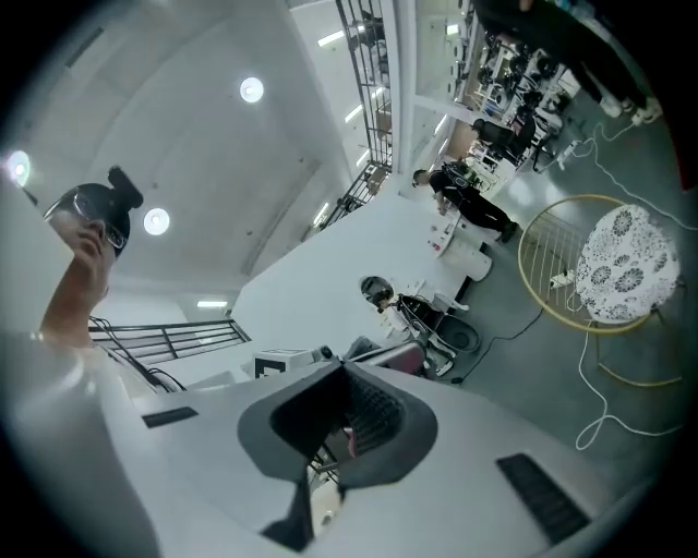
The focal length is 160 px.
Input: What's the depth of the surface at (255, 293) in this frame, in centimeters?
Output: 319.9
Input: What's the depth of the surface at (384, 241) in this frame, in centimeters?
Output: 273.9
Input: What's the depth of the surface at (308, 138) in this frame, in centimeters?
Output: 377.6
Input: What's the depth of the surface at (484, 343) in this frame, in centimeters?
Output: 128.7
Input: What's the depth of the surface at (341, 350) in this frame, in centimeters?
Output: 252.9
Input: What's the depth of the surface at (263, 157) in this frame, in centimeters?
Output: 336.7
